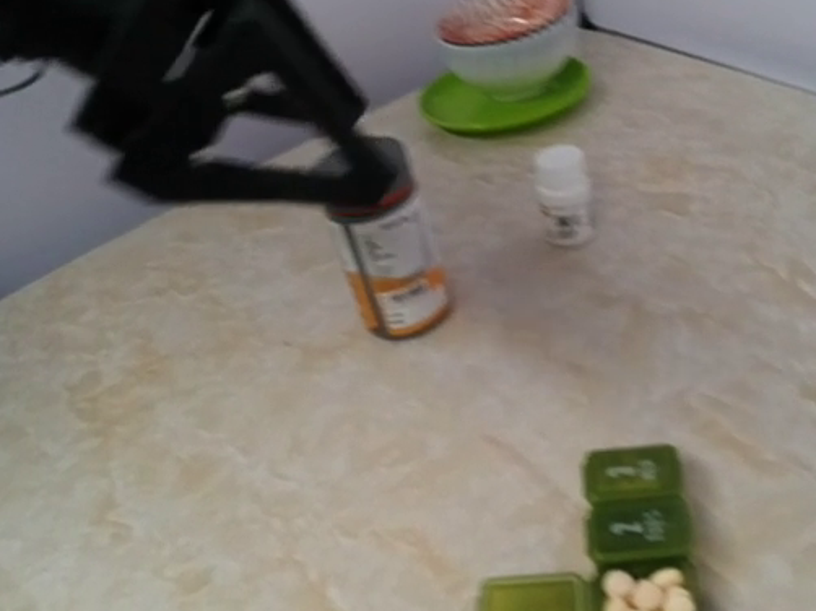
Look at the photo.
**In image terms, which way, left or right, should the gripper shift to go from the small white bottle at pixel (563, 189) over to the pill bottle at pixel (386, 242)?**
left

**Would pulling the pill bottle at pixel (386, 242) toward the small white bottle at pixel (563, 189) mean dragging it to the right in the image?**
yes

